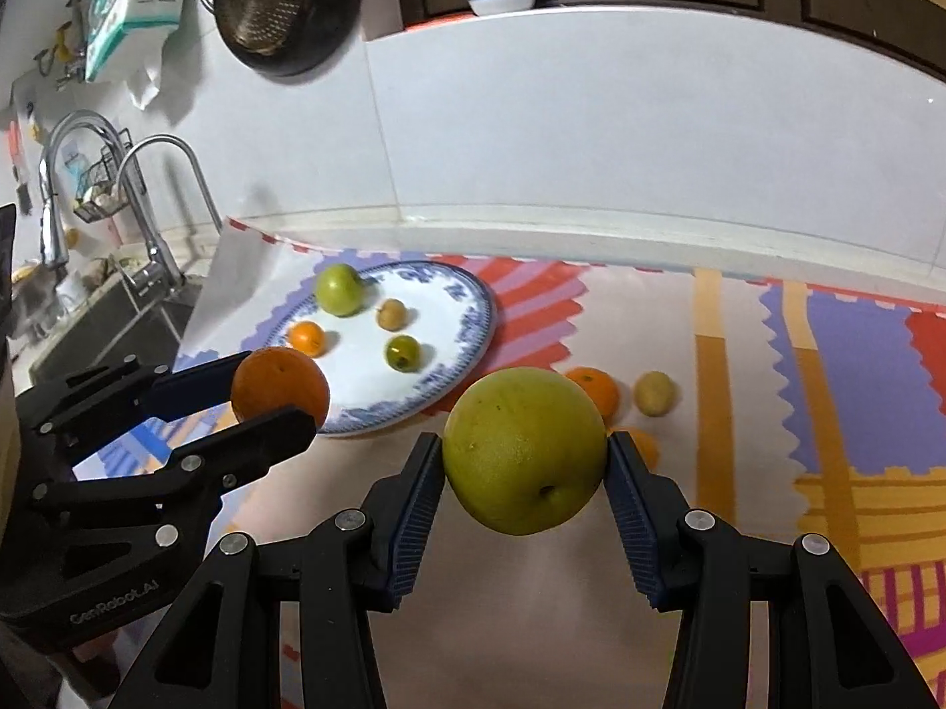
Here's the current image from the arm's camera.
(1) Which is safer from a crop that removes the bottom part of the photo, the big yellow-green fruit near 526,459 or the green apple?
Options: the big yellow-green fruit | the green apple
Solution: the green apple
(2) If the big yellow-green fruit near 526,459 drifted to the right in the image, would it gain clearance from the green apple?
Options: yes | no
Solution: yes
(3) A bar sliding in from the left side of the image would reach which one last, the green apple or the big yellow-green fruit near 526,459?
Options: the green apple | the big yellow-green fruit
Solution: the big yellow-green fruit
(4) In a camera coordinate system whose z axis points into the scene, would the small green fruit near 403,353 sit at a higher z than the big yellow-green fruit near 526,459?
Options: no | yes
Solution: yes
